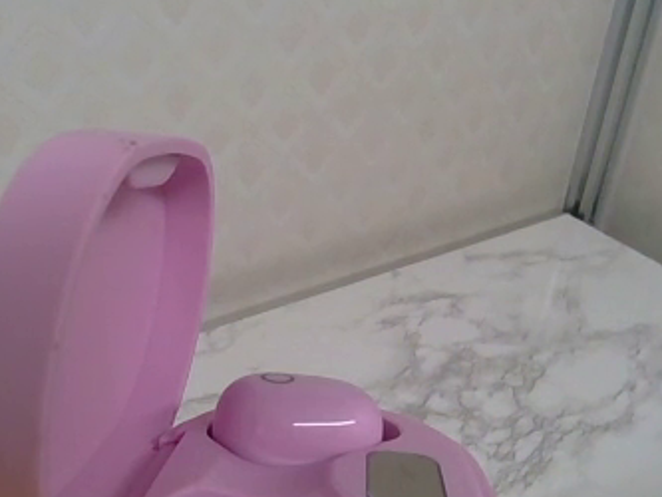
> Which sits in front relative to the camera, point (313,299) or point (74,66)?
point (74,66)
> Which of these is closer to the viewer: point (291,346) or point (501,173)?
point (291,346)
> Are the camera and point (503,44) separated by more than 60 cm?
yep
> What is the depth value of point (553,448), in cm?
56 cm
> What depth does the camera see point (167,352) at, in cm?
11 cm
